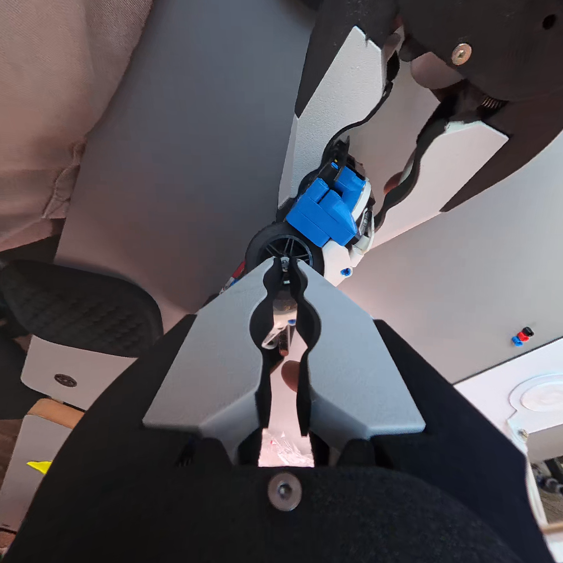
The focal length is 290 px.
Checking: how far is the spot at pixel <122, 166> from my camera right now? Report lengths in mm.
about 259 mm
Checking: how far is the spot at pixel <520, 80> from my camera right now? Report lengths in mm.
about 99 mm
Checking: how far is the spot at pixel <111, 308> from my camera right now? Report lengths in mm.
about 337 mm
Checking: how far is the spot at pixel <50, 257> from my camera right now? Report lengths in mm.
about 347 mm
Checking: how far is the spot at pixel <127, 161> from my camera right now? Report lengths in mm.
about 256 mm
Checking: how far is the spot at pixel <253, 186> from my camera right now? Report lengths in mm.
about 256 mm
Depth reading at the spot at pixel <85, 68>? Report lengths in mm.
about 182 mm
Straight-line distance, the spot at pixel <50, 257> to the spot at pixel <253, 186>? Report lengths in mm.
about 270 mm
